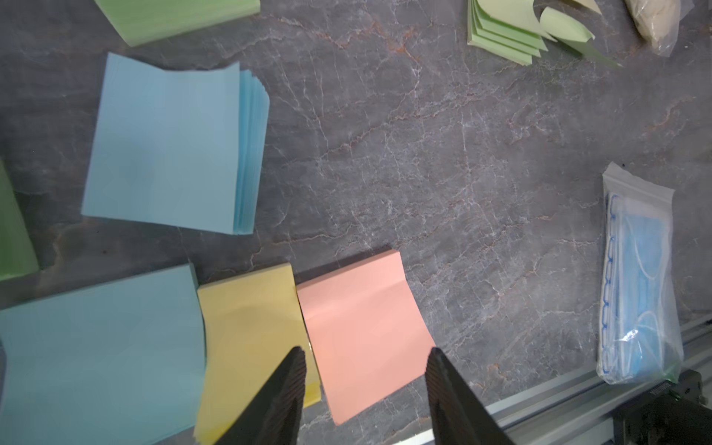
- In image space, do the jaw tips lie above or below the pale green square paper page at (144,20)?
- below
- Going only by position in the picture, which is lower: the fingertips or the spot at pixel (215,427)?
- the spot at pixel (215,427)
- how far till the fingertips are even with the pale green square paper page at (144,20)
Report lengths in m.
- 0.096 m
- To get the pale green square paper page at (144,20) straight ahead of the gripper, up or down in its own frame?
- up
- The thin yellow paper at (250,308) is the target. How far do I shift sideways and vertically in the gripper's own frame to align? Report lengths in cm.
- 6.5 cm left and 2.1 cm down
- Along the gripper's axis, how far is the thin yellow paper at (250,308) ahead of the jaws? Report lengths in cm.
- 4.6 cm
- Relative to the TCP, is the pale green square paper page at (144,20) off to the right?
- no
